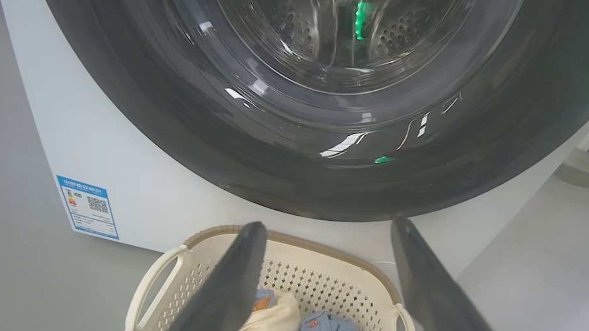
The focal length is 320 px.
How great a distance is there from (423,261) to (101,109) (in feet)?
1.32

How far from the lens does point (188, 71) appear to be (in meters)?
0.33

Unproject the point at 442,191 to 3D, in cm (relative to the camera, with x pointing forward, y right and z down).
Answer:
(30.8, 15.2, 2.7)

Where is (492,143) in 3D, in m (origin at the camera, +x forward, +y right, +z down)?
(0.275, 0.184, -0.021)

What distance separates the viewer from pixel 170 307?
39.1 centimetres

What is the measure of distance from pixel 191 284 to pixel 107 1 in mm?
327

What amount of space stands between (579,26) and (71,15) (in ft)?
1.35

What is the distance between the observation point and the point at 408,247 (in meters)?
0.08

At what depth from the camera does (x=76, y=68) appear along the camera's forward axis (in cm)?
36.1

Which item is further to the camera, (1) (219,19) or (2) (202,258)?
(2) (202,258)

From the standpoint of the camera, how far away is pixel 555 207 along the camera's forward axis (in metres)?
0.97

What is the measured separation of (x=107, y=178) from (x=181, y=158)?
152 mm

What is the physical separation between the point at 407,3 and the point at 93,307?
0.56m

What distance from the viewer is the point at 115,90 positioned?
33.0 centimetres

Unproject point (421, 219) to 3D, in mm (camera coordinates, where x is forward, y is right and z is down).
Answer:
(397, 169, 73)

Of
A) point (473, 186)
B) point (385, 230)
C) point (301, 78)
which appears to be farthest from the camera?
point (385, 230)

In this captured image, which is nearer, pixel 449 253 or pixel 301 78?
pixel 301 78

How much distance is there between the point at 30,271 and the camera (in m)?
0.49

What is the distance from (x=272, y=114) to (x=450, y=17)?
0.20 metres

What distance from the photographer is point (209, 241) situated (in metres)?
0.43

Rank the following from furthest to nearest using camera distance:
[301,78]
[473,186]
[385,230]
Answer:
[385,230]
[301,78]
[473,186]

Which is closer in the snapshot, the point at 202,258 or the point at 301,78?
the point at 301,78

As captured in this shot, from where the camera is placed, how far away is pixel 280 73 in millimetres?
354
